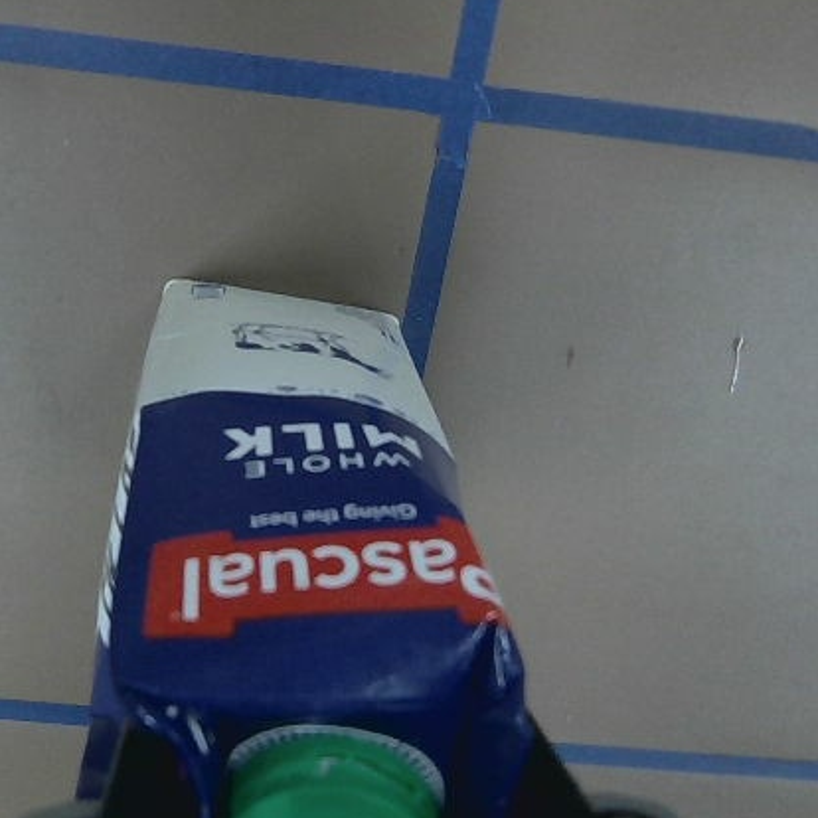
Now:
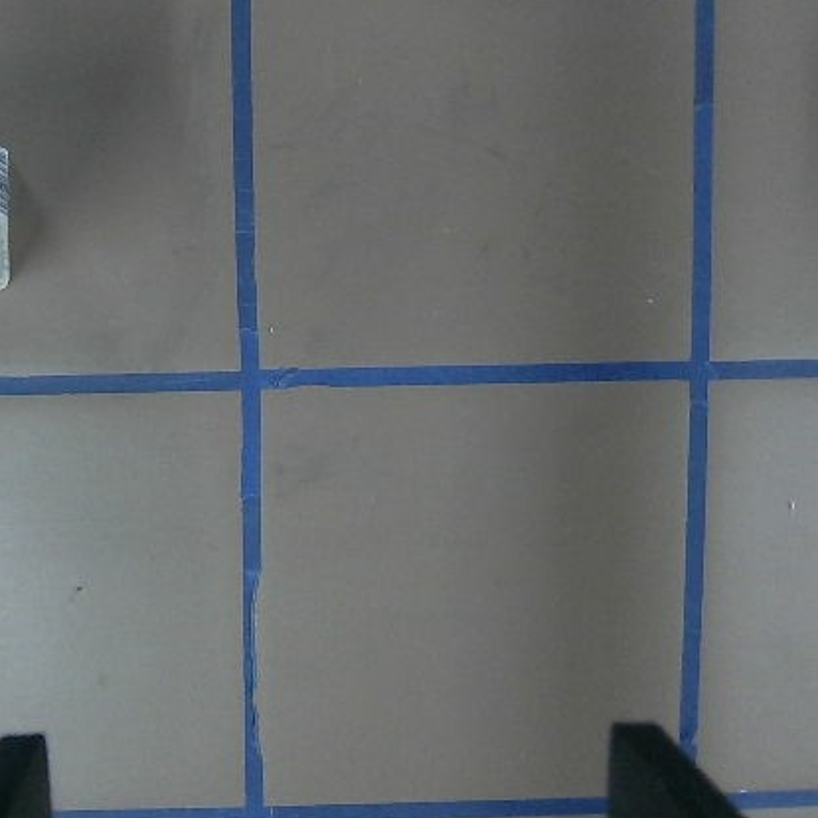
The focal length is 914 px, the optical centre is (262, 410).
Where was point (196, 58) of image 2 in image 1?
out of view
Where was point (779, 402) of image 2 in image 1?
[590, 176]
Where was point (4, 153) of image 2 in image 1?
out of view
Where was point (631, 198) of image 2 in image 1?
out of view
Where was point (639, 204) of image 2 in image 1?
out of view
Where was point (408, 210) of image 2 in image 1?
out of view
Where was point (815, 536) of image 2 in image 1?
[598, 406]
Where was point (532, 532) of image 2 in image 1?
[136, 341]
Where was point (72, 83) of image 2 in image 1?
out of view
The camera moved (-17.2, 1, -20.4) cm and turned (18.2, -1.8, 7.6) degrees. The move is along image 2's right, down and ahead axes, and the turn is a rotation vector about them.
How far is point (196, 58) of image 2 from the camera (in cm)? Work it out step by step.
In image 1: out of view, so can't triangulate
Depth ≈ 46.5 cm
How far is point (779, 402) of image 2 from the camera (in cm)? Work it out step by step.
In image 1: (590, 176)
Lens distortion: small
Corrected for the turn = (590, 176) rotated by (-18.2, 1.8, -7.6) degrees = (596, 428)
Parallax in x = 596 - 779 = -183 px
Pixels from centre = 596 - 262 = 334 px
Depth = (focal length × move right - pixels from centre × move ahead) / parallax = (914 × (-17.2) - 334 × (-20.4)) / (-183) = (-15720.8 - (-6813.6)) / (-183) = -8907.2 / (-183) = 48.7 cm
